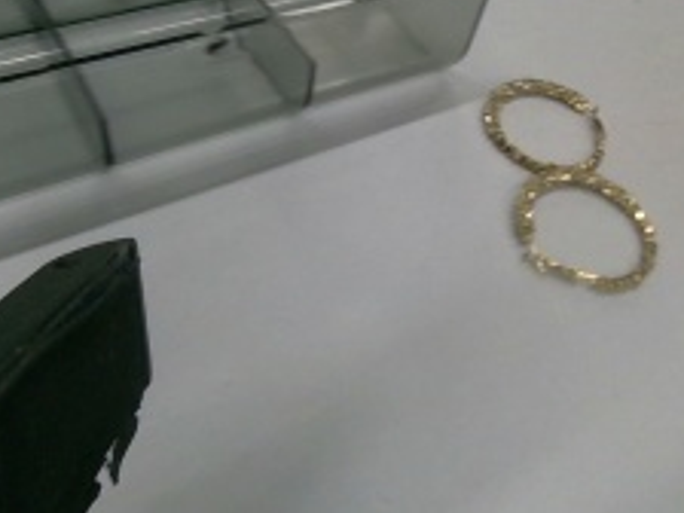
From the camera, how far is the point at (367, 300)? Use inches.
6.8 inches

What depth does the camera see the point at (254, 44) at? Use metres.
0.164 metres

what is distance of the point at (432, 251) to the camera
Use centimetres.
18.4 centimetres

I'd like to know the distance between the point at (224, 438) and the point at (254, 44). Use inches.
3.7 inches

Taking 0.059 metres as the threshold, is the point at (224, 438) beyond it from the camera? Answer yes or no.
yes

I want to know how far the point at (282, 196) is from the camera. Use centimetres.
18.8 centimetres

